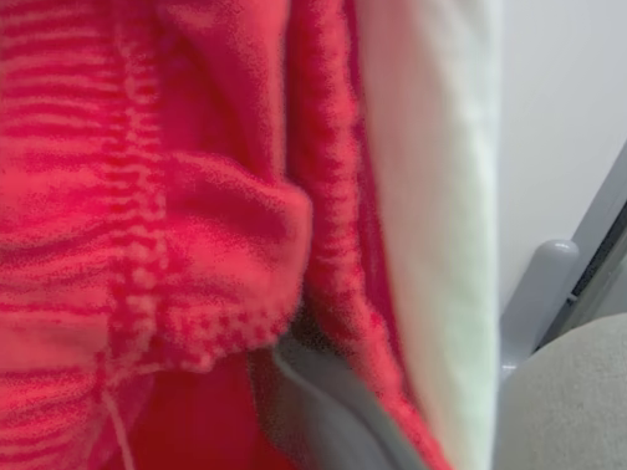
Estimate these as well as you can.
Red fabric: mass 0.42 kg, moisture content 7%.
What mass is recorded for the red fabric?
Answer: 0.42 kg
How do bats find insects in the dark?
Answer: Most insect-eating bats use echolocation, making high-pitched calls and listening for the echoes.
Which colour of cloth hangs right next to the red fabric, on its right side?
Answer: A white or pale cloth.
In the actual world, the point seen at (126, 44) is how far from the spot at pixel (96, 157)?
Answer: 1.6 cm
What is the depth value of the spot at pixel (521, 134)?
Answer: 67.7 cm
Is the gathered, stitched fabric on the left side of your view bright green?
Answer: No, it's red.
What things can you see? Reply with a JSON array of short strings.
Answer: ["red gathered fabric", "pale cloth", "dark grey strip", "light grey rounded object", "grey handle-like bar", "loose thread"]
